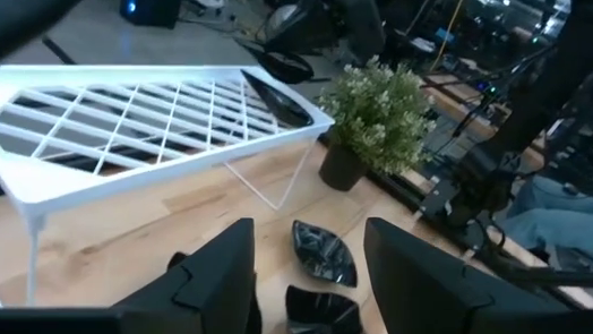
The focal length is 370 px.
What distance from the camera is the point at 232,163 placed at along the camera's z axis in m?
0.58

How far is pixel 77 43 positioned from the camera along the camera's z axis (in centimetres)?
242.7

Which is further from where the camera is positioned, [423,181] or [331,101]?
[423,181]

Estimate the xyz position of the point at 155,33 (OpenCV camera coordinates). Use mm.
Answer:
(-1252, -1184, 3202)

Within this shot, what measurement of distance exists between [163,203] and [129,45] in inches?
108.30

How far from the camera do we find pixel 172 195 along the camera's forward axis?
462 millimetres

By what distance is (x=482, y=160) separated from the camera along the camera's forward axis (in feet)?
2.05

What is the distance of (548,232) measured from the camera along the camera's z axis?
2.02 meters

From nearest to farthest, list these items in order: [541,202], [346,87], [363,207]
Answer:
[346,87] → [363,207] → [541,202]

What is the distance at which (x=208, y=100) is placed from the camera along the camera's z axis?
39.4cm

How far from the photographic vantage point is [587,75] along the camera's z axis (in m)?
0.52

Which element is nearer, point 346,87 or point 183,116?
point 183,116

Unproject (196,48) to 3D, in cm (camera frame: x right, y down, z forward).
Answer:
(-91.7, -108.3, 331.7)

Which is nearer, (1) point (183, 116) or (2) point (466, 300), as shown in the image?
(2) point (466, 300)

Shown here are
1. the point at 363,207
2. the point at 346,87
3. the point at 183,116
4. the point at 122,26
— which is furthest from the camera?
the point at 122,26

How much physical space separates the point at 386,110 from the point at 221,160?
0.32 meters

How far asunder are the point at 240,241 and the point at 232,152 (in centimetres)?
23.6

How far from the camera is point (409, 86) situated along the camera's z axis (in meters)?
0.56

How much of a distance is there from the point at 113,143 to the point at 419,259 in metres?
0.25

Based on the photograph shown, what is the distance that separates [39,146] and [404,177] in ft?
2.25

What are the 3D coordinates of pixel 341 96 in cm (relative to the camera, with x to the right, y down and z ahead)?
(6.9, -10.9, 57.8)

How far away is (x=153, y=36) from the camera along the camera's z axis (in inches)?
122.24

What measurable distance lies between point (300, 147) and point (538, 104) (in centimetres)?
39.4
